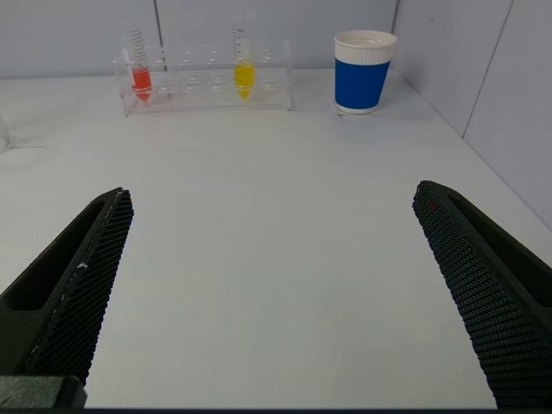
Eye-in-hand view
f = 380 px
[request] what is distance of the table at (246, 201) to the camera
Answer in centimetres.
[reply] About 35.7 centimetres
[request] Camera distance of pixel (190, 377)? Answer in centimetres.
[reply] About 21.8 centimetres
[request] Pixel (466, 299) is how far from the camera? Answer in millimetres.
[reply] About 99 millimetres
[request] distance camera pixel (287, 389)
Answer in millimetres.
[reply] About 215 millimetres
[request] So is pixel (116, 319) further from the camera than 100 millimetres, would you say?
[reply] Yes
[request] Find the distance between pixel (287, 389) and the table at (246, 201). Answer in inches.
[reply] About 7.2 inches
